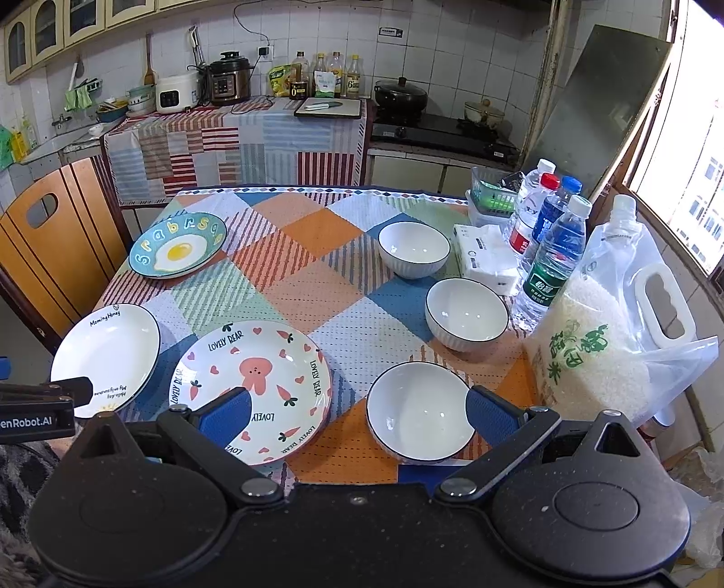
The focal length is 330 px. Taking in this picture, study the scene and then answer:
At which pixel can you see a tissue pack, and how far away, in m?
(487, 263), 0.528 m

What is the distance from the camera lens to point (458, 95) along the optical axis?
4.857 ft

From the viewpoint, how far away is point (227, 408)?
0.11 metres

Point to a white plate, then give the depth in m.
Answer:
[107,358], 0.405 m

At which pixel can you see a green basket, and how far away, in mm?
[493, 197], 610 mm

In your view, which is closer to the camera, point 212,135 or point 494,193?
point 494,193

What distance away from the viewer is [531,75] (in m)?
1.24

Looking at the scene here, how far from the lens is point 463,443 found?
1.047 ft

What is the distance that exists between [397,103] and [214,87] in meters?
0.90

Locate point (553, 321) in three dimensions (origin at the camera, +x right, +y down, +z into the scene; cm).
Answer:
(24.2, 0.8, 36.8)

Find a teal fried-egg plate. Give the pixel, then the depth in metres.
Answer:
[178, 251], 0.574 metres

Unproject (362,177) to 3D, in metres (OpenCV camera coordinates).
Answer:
(0.024, -0.625, 1.447)

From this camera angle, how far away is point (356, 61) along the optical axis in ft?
4.45

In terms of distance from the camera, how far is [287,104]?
1.33 meters

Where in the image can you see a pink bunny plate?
(254, 385)

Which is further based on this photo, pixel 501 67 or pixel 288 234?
pixel 501 67

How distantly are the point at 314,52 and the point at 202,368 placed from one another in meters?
1.68

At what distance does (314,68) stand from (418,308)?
154.3cm

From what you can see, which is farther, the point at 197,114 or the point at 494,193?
the point at 197,114

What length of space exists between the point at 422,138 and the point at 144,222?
152.6cm

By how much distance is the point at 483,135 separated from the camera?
140.1 cm

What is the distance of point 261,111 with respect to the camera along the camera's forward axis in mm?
1253

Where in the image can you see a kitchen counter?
(235,136)
